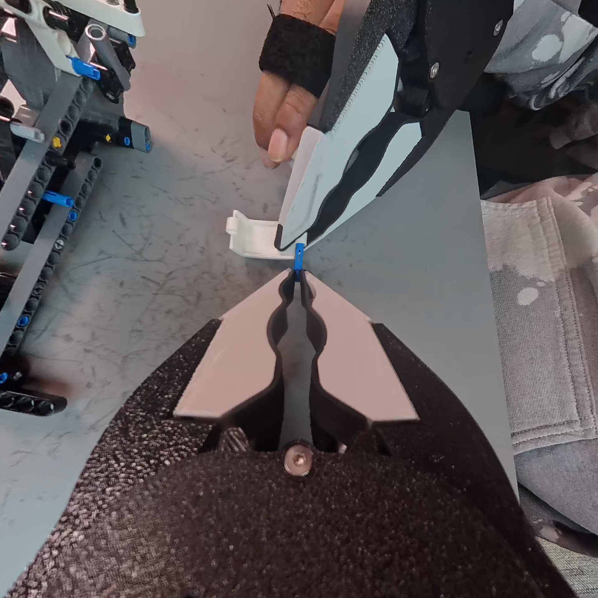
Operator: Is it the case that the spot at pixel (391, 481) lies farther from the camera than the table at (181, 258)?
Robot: no
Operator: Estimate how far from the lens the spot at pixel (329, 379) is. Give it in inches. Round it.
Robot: 3 inches.
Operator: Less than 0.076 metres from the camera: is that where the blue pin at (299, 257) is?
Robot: no
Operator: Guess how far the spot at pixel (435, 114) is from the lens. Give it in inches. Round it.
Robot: Looks like 6 inches.
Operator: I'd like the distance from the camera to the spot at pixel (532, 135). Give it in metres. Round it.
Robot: The depth is 0.35 metres.
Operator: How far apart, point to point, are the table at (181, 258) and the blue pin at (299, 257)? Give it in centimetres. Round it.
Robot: About 7 centimetres, straight-line.
